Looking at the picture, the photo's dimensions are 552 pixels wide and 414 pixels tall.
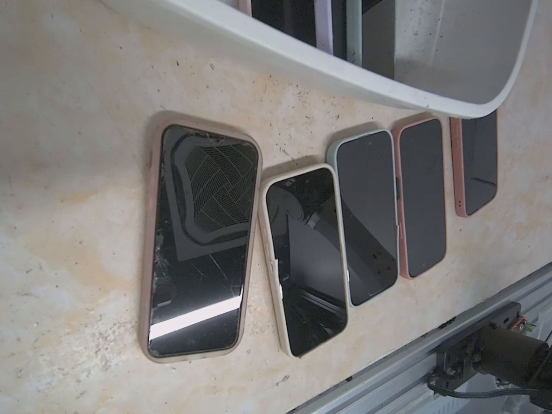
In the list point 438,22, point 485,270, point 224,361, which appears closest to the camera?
point 224,361

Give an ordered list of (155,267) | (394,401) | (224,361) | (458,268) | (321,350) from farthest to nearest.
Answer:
(458,268), (394,401), (321,350), (224,361), (155,267)

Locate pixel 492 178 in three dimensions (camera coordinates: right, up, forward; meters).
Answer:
(0.255, 0.028, 0.435)

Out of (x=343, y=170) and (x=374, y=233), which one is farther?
(x=374, y=233)

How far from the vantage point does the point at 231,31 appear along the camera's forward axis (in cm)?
14.0

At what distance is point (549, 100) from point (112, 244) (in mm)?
599

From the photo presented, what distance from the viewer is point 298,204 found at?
0.26m

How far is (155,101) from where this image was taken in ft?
0.64

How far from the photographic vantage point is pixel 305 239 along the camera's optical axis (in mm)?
267

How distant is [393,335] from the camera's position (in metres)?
0.37

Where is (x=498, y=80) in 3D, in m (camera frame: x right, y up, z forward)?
(0.163, 0.086, 0.280)

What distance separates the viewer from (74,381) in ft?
0.56

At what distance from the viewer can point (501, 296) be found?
1.668 ft

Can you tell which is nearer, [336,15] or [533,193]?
[336,15]

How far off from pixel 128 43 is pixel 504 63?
0.902ft

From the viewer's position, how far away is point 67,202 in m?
0.17

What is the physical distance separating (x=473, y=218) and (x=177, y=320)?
0.39 m

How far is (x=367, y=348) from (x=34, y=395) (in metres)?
0.30

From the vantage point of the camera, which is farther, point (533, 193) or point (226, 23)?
point (533, 193)

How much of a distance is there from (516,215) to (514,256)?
0.196 feet

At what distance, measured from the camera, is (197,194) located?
209mm

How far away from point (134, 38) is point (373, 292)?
0.938 feet

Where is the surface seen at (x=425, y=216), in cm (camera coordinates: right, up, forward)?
(15.4, -1.2, 36.4)
